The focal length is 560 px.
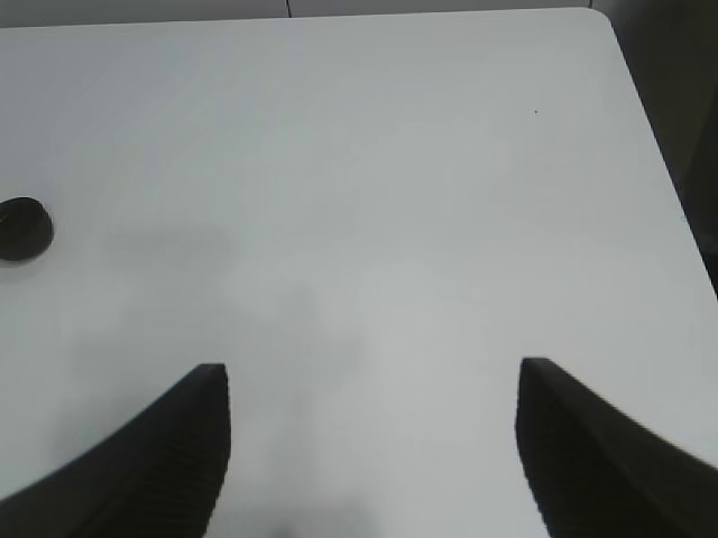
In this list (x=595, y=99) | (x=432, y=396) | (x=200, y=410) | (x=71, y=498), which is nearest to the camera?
(x=71, y=498)

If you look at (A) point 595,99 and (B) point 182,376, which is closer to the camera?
(B) point 182,376

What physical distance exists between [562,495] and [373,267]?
34.5cm

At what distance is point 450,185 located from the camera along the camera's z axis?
19.27 inches

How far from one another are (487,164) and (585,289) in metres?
0.142

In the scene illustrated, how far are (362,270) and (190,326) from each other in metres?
0.135

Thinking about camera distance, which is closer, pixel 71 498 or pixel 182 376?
pixel 71 498

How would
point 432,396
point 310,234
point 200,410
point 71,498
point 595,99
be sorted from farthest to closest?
1. point 595,99
2. point 310,234
3. point 432,396
4. point 200,410
5. point 71,498

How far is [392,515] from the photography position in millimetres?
340

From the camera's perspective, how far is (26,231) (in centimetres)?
43.9

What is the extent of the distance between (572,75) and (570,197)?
0.166 metres

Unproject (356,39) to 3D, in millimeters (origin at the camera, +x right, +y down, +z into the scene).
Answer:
(-3, -227, 608)

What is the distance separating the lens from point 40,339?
0.404 meters

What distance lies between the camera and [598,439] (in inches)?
3.32

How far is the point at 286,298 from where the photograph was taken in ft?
1.394

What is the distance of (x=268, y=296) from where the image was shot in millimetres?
426

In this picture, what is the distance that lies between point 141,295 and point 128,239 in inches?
2.22

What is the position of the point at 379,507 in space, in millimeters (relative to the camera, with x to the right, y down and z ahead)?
(12, 156, 343)

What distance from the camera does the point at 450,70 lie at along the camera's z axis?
579 millimetres

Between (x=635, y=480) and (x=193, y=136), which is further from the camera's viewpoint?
(x=193, y=136)

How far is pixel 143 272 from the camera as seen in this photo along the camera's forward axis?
17.18 inches

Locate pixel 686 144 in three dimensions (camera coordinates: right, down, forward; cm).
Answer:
(46.5, -15.1, 80.7)

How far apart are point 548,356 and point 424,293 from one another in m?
0.098
